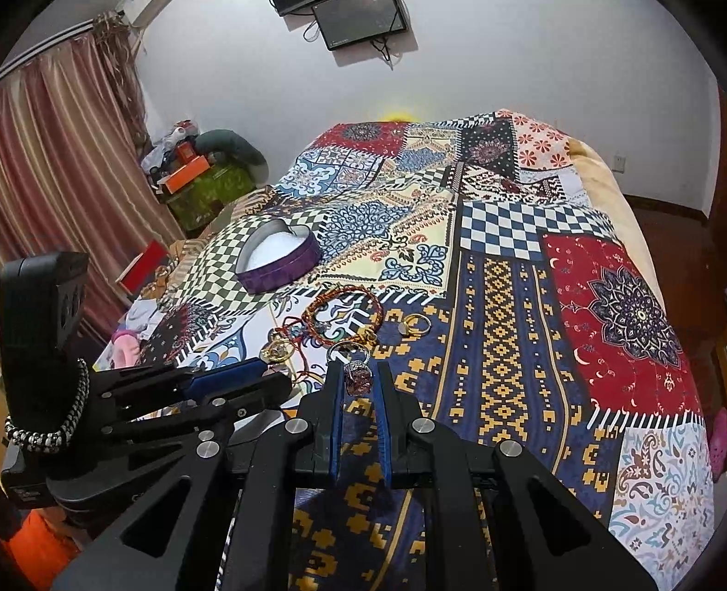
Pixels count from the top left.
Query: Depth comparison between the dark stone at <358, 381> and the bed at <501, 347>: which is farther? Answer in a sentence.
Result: I think the bed.
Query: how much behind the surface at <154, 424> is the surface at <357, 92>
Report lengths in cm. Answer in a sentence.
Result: It's 110.9 cm deeper.
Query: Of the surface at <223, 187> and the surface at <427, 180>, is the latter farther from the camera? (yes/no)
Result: No
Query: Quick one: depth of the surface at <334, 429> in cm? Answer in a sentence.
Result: I'd say 7.9 cm.
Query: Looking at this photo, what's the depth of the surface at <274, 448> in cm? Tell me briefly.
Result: 6.7 cm from the camera.
